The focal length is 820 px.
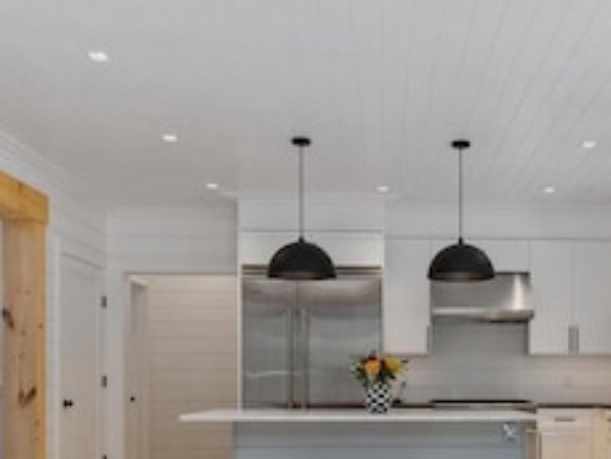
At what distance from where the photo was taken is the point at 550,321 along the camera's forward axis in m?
7.49

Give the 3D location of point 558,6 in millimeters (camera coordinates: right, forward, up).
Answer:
(1133, 3682, 973)

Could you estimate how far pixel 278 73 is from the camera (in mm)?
4647

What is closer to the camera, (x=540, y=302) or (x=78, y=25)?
(x=78, y=25)

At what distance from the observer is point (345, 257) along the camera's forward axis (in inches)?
293

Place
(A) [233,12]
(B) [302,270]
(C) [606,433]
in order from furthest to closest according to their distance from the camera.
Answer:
(C) [606,433] > (B) [302,270] > (A) [233,12]

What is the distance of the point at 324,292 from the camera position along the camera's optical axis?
733 centimetres

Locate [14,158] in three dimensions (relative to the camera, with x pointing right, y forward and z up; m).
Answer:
(-2.02, 6.37, 0.46)

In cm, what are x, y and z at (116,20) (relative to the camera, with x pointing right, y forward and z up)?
(-83, 410, 93)

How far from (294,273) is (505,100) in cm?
170

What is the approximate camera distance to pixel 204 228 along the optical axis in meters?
8.25

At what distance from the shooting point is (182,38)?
426cm

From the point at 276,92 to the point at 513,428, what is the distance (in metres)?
2.49

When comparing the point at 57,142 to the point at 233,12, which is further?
the point at 57,142

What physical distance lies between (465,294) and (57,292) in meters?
3.50

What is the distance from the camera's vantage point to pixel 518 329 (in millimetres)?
7749

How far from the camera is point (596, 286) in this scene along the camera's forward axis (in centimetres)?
756

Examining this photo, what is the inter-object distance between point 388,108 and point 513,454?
2.33 m

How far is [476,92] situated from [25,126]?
3051mm

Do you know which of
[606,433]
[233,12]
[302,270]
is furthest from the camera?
[606,433]

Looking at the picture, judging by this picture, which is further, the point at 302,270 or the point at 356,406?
the point at 356,406

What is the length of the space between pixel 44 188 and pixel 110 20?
10.1 ft

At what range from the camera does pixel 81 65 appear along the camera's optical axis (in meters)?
4.72
